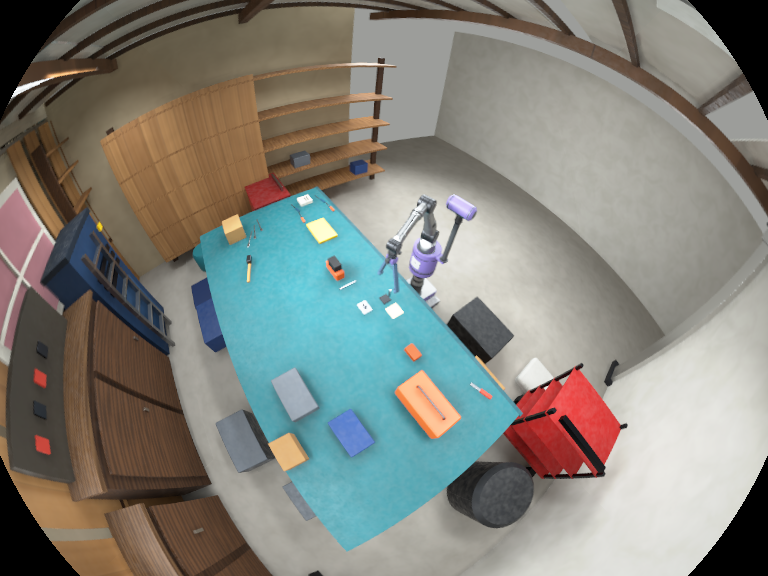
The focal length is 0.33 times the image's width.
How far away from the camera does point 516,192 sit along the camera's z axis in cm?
556.4

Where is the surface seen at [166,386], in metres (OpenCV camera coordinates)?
(-2.507, 1.135, 1.985)

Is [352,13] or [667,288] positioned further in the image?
[667,288]

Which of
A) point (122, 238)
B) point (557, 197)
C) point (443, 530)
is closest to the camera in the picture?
point (443, 530)

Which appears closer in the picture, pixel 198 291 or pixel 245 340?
pixel 245 340

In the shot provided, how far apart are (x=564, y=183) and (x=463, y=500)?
6.478 meters

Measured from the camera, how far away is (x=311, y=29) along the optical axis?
2.152 meters

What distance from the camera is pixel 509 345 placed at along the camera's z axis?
306.8 centimetres

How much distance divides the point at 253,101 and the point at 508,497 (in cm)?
502.5

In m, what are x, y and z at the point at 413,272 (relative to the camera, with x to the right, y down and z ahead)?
(0.316, -0.166, 2.688)

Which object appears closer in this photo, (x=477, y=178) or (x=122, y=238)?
(x=122, y=238)

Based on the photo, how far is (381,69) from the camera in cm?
315.5

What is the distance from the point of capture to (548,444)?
1.613 m

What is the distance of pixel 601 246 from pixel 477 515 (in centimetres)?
616.9

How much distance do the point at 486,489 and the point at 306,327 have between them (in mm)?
2053

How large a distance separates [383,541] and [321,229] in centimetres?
343.3

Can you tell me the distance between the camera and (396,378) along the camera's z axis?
6.062 ft

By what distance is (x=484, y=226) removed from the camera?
4495 millimetres

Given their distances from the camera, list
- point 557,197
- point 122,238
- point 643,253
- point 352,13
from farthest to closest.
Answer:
1. point 557,197
2. point 643,253
3. point 122,238
4. point 352,13

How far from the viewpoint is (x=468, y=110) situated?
572.4 centimetres

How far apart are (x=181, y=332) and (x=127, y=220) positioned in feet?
6.841

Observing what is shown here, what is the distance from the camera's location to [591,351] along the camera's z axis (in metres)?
3.062

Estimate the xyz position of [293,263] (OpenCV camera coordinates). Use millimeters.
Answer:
(-907, -245, 2412)
